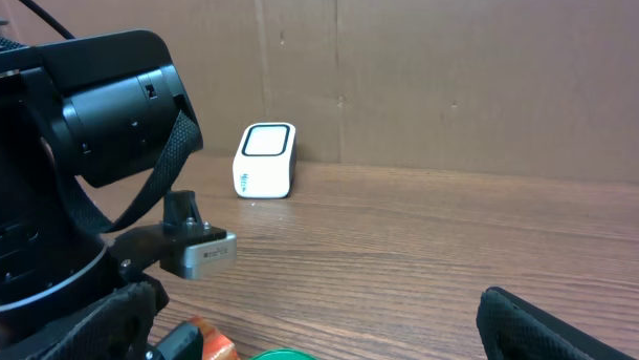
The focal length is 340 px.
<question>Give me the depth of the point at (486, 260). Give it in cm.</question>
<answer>38.2</answer>
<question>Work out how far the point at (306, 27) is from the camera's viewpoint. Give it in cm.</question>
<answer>56.8</answer>
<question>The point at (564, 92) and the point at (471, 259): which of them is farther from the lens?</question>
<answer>point at (564, 92)</answer>
